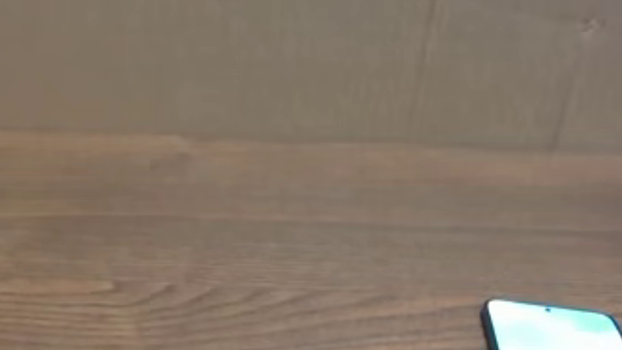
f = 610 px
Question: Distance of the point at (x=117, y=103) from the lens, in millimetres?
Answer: About 595 mm.

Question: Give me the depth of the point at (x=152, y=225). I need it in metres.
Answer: About 0.454 m.

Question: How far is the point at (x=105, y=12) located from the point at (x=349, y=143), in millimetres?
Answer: About 268 mm.

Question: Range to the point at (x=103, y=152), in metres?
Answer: About 0.563 m.

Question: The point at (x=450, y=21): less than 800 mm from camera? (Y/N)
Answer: Y.

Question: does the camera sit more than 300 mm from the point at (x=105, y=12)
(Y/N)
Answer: Y.

